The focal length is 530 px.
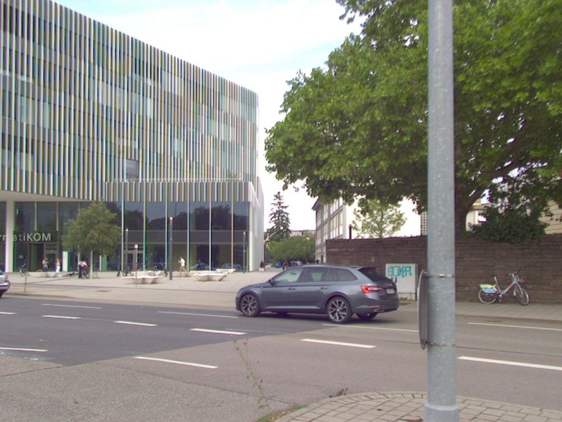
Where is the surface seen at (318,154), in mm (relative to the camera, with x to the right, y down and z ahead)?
(1208, -1733, 17216)

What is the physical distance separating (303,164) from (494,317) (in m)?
8.29

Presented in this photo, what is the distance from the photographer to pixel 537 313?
15.7 metres

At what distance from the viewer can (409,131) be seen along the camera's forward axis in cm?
1504

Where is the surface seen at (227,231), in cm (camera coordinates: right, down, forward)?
(-606, 230, 5967)

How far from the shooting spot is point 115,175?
6158cm

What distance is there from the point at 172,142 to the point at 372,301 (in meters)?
60.6

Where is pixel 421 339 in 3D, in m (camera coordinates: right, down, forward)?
(2.74, 2.43, 10.27)

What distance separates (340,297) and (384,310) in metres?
1.17

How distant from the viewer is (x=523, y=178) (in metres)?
20.4

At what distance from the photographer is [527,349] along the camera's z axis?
361 inches

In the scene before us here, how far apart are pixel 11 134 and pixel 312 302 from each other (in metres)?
47.3

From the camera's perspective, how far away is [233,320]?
46.6 feet

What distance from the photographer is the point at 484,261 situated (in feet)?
62.3

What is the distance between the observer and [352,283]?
13074mm

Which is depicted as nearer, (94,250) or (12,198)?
(94,250)

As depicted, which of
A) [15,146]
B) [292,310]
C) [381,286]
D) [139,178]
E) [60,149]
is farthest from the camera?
[139,178]

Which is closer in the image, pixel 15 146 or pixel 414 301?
pixel 414 301

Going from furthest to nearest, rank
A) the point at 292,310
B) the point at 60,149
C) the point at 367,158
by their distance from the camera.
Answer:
the point at 60,149
the point at 367,158
the point at 292,310

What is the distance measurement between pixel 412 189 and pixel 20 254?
5247 cm

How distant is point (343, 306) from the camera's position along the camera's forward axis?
13115mm

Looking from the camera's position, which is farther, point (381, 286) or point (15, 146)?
point (15, 146)

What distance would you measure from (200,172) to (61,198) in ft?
73.2
